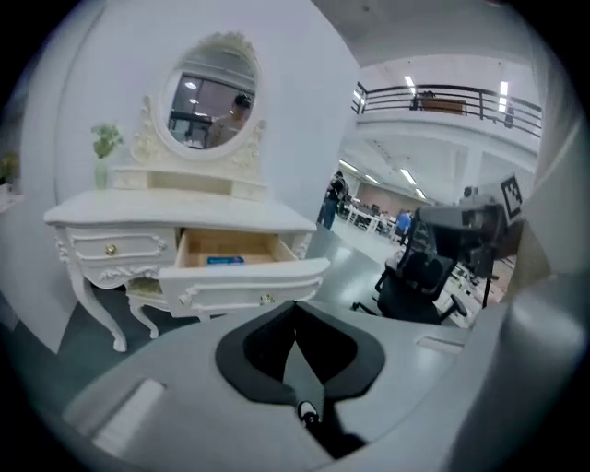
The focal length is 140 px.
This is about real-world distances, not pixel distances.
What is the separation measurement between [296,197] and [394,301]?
96.6cm

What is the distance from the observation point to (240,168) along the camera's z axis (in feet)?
2.265

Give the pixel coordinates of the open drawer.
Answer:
(242,270)

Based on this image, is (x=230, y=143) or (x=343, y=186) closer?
(x=230, y=143)

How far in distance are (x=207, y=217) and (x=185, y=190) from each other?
343 mm

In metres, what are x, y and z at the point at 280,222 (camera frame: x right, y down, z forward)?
(-0.052, -0.041, 0.506)

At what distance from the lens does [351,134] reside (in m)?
3.194

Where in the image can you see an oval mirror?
[211, 99]

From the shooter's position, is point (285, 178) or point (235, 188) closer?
point (235, 188)

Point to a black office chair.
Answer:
(416, 276)

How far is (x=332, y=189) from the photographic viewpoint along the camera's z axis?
405.1cm

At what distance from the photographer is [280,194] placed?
93.8 centimetres

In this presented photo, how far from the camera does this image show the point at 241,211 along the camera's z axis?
1.632ft

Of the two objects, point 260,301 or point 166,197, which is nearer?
point 260,301

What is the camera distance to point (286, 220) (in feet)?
1.778

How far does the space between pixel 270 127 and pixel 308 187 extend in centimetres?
49.7

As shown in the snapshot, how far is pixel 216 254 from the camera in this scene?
0.444 metres

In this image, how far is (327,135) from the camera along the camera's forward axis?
3.026 ft

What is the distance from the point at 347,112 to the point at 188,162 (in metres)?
1.222

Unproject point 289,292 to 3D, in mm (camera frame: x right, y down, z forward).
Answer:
(-14, 139, 314)
